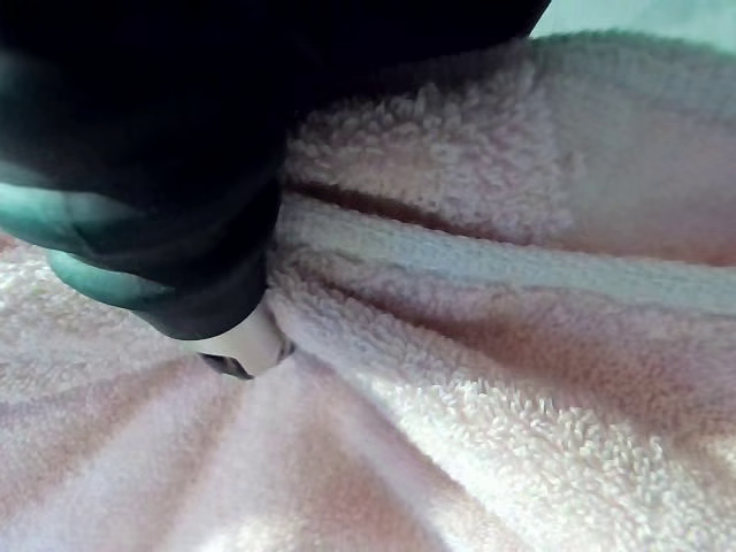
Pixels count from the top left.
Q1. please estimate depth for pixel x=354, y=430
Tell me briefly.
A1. I'd say 0.092 m.

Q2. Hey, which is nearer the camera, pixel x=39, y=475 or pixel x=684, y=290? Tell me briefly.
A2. It's pixel x=684, y=290.

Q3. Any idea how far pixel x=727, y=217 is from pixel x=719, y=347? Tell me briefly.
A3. My estimate is 0.032 m.

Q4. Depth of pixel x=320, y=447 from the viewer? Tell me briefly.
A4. About 0.097 m from the camera.

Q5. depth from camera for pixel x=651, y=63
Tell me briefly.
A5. Close to 0.083 m.

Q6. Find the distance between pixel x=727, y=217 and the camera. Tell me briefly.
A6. 0.083 m or so.

